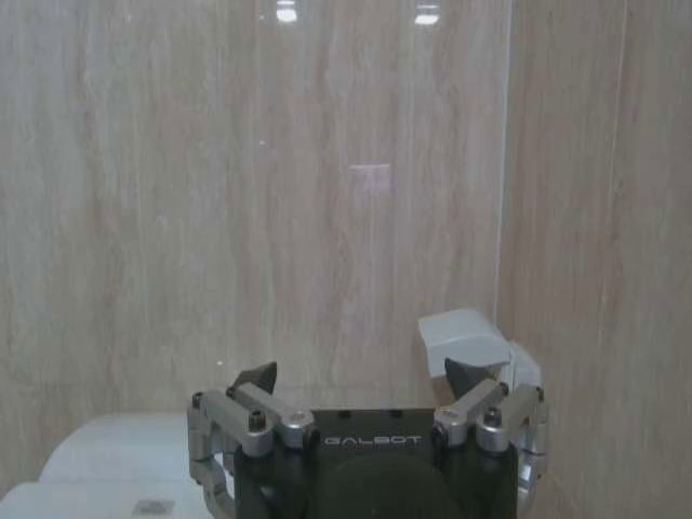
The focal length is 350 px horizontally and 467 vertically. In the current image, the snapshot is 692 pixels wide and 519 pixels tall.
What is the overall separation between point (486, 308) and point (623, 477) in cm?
30.4

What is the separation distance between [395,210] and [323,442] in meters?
0.494

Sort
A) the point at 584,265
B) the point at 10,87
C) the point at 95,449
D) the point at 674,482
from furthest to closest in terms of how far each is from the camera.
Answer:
the point at 10,87 > the point at 95,449 > the point at 584,265 > the point at 674,482

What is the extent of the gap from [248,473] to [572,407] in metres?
0.413

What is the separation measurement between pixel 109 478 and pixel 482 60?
28.43 inches

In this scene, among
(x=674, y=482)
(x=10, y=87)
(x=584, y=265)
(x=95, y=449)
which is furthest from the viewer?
(x=10, y=87)

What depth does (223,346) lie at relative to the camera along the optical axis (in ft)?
2.072

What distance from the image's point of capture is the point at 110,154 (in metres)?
0.593

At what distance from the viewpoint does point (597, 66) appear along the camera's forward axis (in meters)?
0.379

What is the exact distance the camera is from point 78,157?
59.3 cm

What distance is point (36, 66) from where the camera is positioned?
577 millimetres

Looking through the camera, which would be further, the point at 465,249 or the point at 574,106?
the point at 465,249

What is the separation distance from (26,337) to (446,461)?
795 mm

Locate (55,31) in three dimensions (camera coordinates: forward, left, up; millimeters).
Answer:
(572, 486, 284)

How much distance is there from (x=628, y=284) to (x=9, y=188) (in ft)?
2.943

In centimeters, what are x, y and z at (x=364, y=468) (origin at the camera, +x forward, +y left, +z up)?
(12.2, -0.4, -5.3)

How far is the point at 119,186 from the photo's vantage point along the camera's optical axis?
1.965 feet

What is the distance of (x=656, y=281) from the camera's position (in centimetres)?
30.3

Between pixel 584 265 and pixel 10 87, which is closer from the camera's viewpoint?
pixel 584 265

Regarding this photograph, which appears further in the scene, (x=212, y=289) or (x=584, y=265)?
(x=212, y=289)

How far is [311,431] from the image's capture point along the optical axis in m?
0.137

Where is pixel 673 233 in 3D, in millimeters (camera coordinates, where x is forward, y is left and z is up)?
(288, -262, 19)

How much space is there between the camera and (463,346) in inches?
19.11
